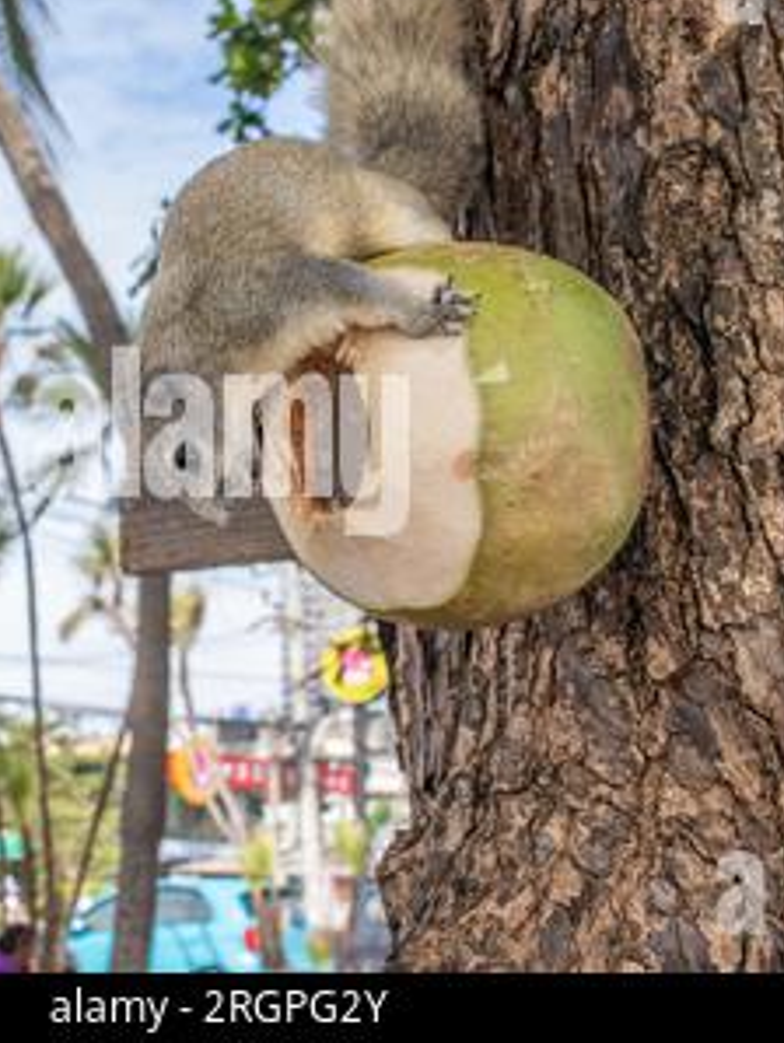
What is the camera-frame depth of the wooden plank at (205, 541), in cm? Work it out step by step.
Edges: (118, 538), (278, 524)
Real size parallel to the image plane ≈ 16.4 cm
Size in pixels = sqrt((278 - 118)^2 + (538 - 524)^2) = 161 px
Focal length ≈ 1830 px
Depth = focal length * real size / size in pixels = 1830 * 16.4 / 161 = 186.4 cm
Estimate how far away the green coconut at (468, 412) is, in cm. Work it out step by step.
Edges: (459, 243), (461, 628)
Real size parallel to the image plane ≈ 22.3 cm
Size in pixels = sqrt((461 - 459)^2 + (628 - 243)^2) = 385 px
Depth = focal length * real size / size in pixels = 1830 * 22.3 / 385 = 106.0 cm
